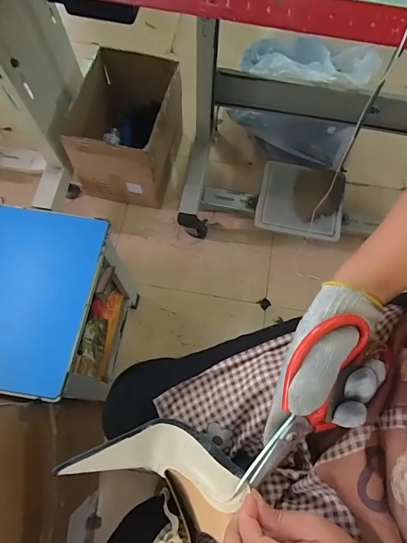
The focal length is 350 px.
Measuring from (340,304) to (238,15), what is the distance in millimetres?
384

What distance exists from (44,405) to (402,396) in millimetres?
511

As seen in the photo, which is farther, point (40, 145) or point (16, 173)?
point (16, 173)

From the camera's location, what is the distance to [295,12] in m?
0.424

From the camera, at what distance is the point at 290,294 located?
106.7 cm

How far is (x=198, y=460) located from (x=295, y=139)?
106.9 cm

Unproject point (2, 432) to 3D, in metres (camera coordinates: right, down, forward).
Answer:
(-0.254, 0.204, 0.441)

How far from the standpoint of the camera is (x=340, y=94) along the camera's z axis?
3.180 feet

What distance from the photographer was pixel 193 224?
1034mm

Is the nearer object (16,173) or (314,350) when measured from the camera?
(314,350)

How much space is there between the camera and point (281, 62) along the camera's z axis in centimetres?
103.1

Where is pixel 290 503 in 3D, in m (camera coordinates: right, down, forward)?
(0.090, 0.241, 0.361)

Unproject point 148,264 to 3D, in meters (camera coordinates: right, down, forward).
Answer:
(-0.171, -0.022, 1.086)

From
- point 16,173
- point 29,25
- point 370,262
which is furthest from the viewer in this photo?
point 16,173

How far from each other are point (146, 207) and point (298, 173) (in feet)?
1.650

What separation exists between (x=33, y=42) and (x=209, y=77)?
0.431m

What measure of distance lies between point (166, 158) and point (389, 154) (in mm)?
726

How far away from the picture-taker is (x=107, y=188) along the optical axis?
1114 millimetres

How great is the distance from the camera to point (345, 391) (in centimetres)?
30.8

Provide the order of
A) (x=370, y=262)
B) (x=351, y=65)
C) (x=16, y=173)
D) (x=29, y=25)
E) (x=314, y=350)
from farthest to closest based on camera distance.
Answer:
(x=16, y=173)
(x=351, y=65)
(x=29, y=25)
(x=370, y=262)
(x=314, y=350)

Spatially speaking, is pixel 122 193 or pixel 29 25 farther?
pixel 122 193

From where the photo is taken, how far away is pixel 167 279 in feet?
3.540

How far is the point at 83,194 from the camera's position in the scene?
1.175m
